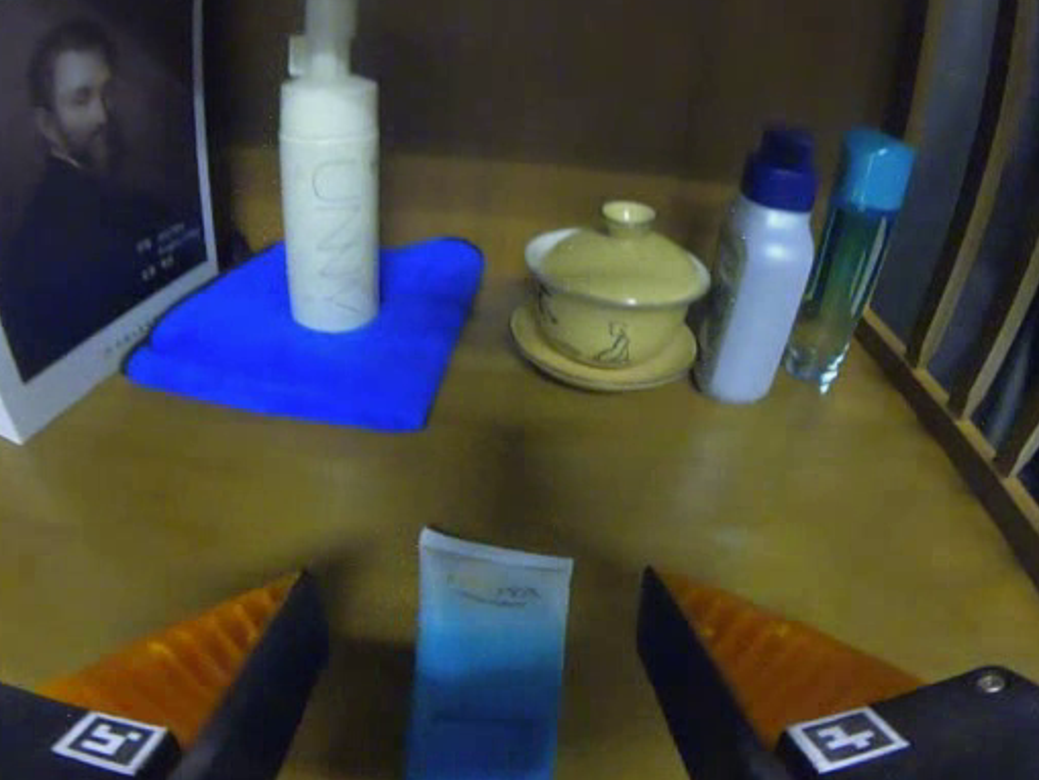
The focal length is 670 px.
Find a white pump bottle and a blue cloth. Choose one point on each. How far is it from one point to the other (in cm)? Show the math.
White pump bottle: pixel (327, 101), depth: about 26.0 cm
Blue cloth: pixel (227, 352), depth: about 27.1 cm
Offset in the image plane: about 12.8 cm
Depth offset = 27.1 - 26.0 = 1.1 cm
Distance = sqrt(offset in the image plane^2 + depth offset^2) = sqrt(12.8^2 + 1.1^2) = 12.8 cm
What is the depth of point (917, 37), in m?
0.285
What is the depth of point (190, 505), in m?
0.212
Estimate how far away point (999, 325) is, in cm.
22.6
